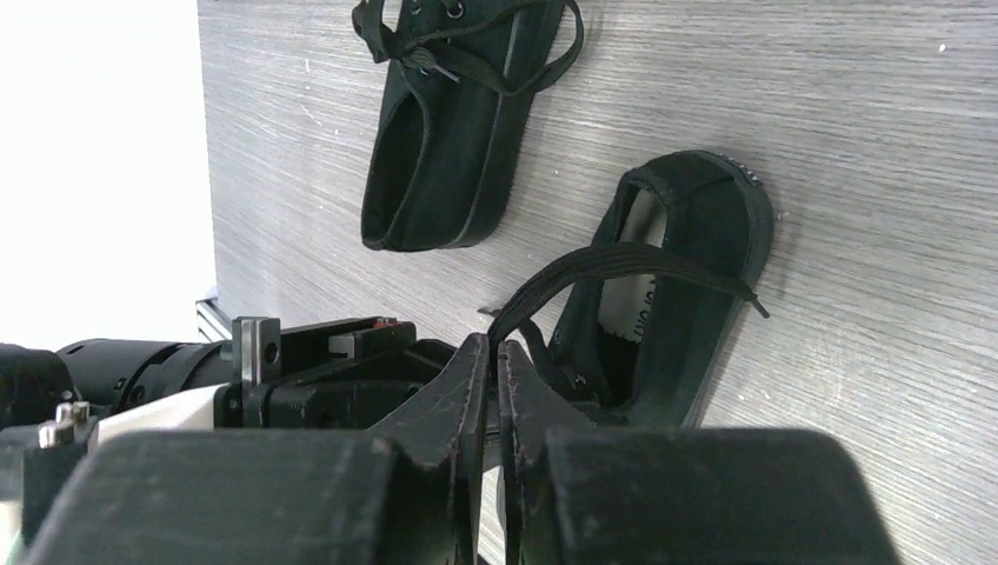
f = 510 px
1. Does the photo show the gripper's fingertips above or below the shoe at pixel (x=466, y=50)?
The gripper's fingertips appear below the shoe at pixel (x=466, y=50) in the photo.
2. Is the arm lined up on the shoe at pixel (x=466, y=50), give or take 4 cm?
Yes
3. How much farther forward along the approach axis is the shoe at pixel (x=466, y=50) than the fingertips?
16.8 cm ahead.
